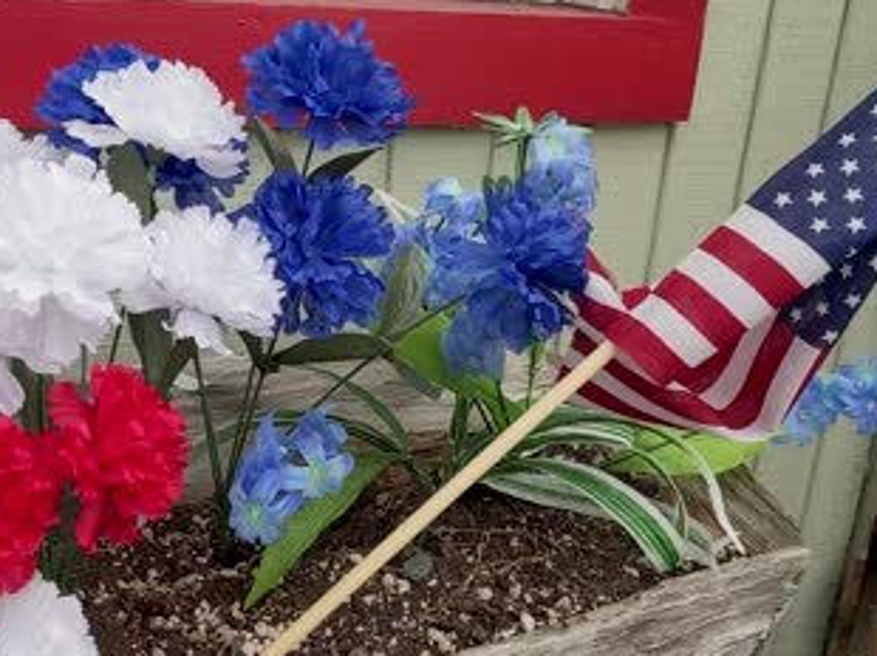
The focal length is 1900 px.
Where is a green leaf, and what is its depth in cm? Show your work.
Pixel: (606, 501)
Edge pixels: (516, 465), (711, 558)
Apparent size = sqrt((711 - 516)^2 + (558 - 465)^2) = 216 px
Real size: about 11.6 cm
Depth = focal length * real size / apparent size = 1900 * 11.6 / 216 = 102.0 cm
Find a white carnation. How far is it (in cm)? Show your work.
Pixel: (46, 255)
Edge pixels: (4, 171), (94, 346)
Apparent size = sqrt((94 - 4)^2 + (346 - 171)^2) = 197 px
Real size: about 7.5 cm
Depth = focal length * real size / apparent size = 1900 * 7.5 / 197 = 72.3 cm
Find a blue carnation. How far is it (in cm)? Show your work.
Pixel: (507, 278)
Edge pixels: (454, 369), (553, 205)
Apparent size = sqrt((553 - 454)^2 + (369 - 205)^2) = 192 px
Real size: about 8.8 cm
Depth = focal length * real size / apparent size = 1900 * 8.8 / 192 = 87.1 cm
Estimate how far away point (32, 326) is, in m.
0.727
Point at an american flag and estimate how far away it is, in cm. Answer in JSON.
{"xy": [762, 281], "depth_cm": 87.8}
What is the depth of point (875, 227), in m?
0.874
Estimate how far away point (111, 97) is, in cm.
82.7
